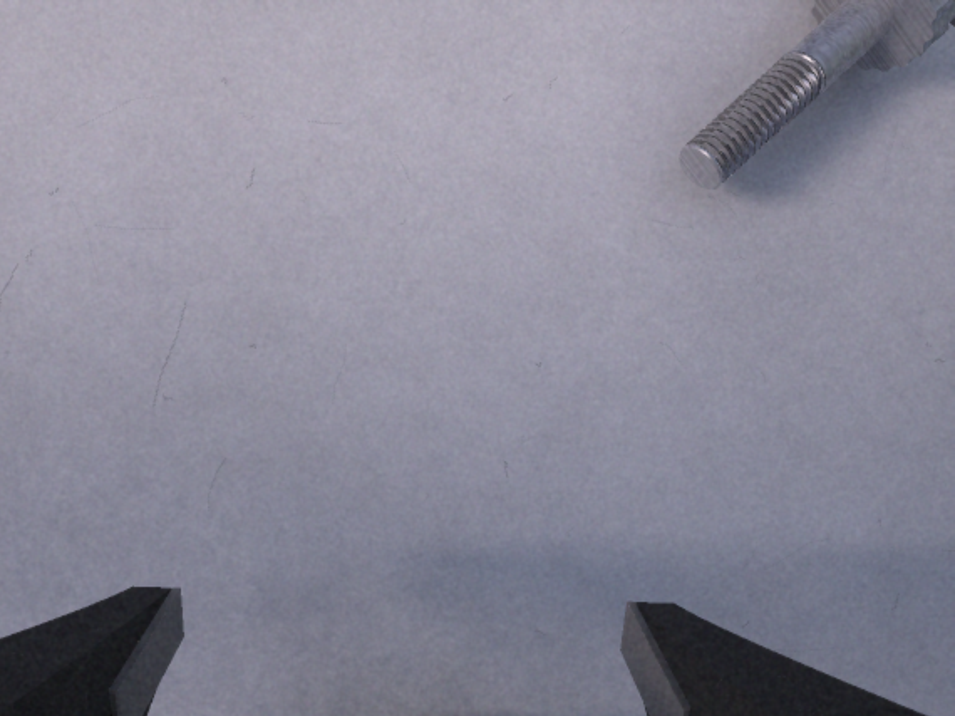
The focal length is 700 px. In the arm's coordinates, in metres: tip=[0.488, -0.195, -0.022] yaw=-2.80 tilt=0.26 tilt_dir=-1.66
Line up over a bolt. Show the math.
Bolt: pixel (813, 74)
Going straight down, the gripper lands at: (386, 558)
Offset right in the picture ≈ 0.085 m
Offset up in the picture ≈ 0.110 m
Picture right, in the arm's axes = (cos(yaw), sin(yaw)) = (cos(-2.80), sin(-2.80)) = (-0.942, -0.335)
Picture up, in the arm's axes = (-sin(yaw), cos(yaw)) = (0.335, -0.942)
Move = offset right · picture right + offset up · picture up = 0.085 · (-0.942, -0.335) + 0.110 · (0.335, -0.942) = (-0.043, -0.132) m
Goal = tip + move = (0.488, -0.195) + (-0.043, -0.132) = (0.445, -0.327) m
Distance to move = √((-0.043)² + (-0.132)²) = 0.139 m
Already lined up (within 0.02 m)? 0.139 ≥ 0.02, so no
